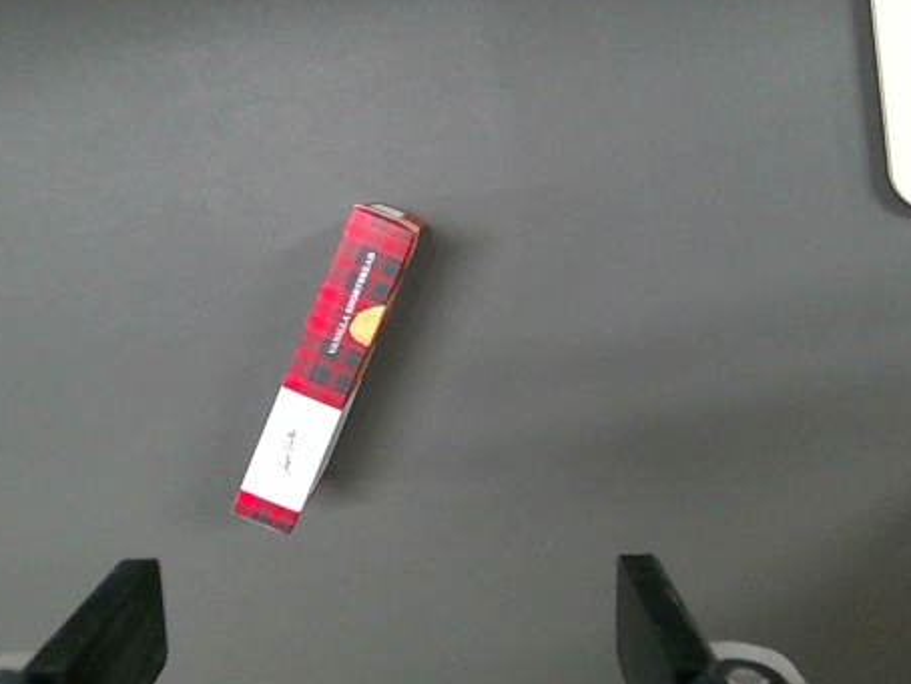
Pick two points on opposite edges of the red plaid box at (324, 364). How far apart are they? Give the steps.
True size ≈ 4.6 cm
Endpoints: (295, 352), (362, 380)
Size in the image = √((362 - 295)² + (380 - 352)²) = 73 px
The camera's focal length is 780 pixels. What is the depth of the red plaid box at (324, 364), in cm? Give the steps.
Distance = focal length · true size / size in the image = 780 · 4.6 / 73 = 49.2 cm
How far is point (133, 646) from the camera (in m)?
0.126
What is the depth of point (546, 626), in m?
0.596
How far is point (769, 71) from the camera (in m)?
0.525
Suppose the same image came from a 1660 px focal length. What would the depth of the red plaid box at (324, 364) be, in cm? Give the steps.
Distance = focal length · true size / size in the image = 1660 · 4.6 / 73 = 104.6 cm
